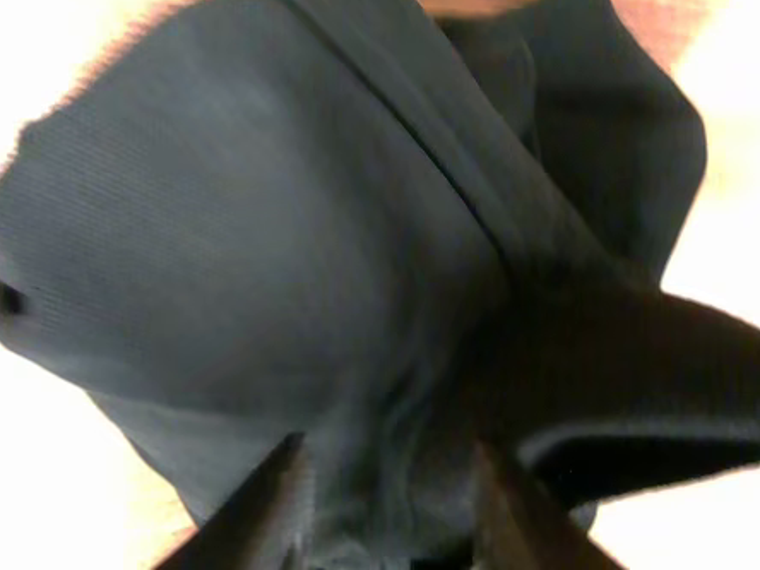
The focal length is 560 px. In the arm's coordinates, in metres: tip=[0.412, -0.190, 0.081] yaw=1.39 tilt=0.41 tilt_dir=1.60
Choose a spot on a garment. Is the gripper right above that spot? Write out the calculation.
Garment: at (334, 221)
Going straight down, the gripper lands at: (295, 296)
Offset right in the image ≈ 0.012 m
Offset up in the image ≈ 0.020 m
Image right, in the arm's axes = (cos(yaw), sin(yaw)) = (cos(1.39), sin(1.39)) = (0.180, 0.984)
Image up, in the arm's axes = (-sin(yaw), cos(yaw)) = (-0.984, 0.180)
Move = offset right * image right + offset up * image up = 0.012 * (0.180, 0.984) + 0.020 * (-0.984, 0.180) = (-0.018, 0.015) m
New position = tip + move = (0.412, -0.190) + (-0.018, 0.015) = (0.394, -0.175) m
Length of the move = sqrt((-0.018)^2 + 0.015^2) = 0.023 m
Lined up (within 0.02 m)? 0.023 >= 0.02, so no
